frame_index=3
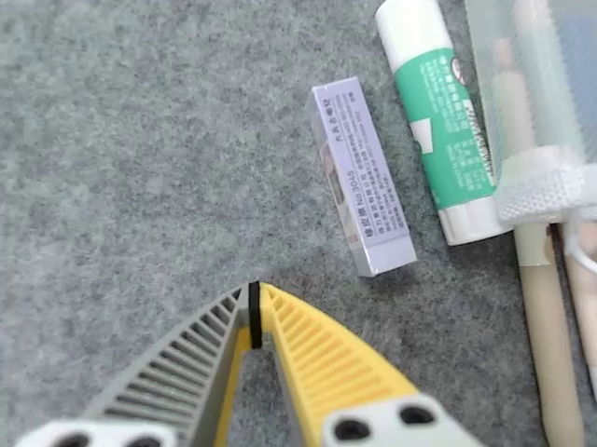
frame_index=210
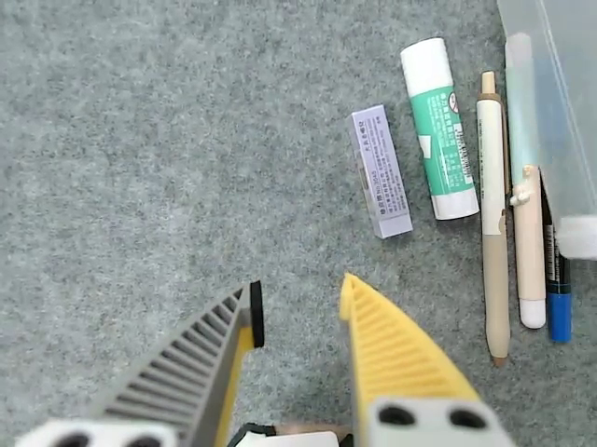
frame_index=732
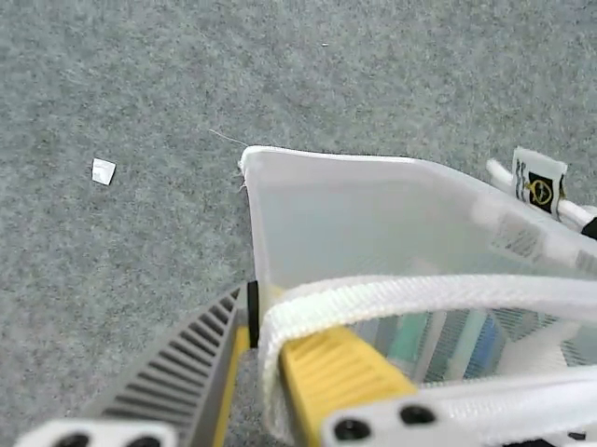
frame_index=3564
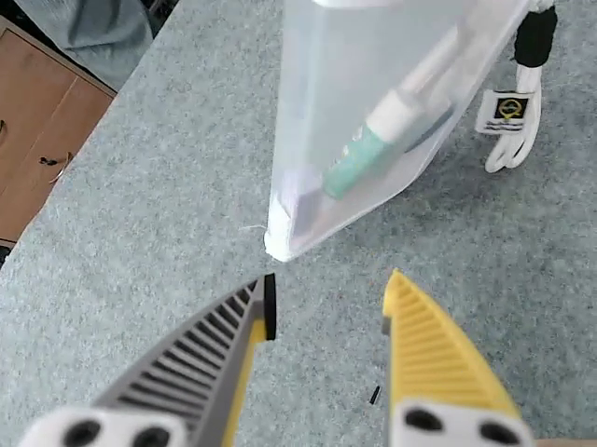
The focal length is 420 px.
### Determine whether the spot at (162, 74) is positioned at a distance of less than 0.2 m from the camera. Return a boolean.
false

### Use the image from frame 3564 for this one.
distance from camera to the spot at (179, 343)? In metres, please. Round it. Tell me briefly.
The depth is 0.10 m.

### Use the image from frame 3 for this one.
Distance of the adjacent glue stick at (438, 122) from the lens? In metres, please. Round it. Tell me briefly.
Roughly 0.13 m.

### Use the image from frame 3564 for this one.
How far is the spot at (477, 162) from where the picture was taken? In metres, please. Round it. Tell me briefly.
The camera is 0.31 m from the spot at (477, 162).

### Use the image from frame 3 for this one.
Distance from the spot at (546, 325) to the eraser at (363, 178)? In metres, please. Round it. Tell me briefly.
Looks like 0.07 m.

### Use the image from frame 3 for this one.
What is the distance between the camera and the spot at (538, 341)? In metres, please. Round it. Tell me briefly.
Looks like 0.13 m.

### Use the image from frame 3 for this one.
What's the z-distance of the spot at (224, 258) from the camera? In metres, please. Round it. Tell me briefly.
Close to 0.13 m.

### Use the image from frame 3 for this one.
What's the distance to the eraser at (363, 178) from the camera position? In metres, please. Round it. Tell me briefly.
About 0.12 m from the camera.

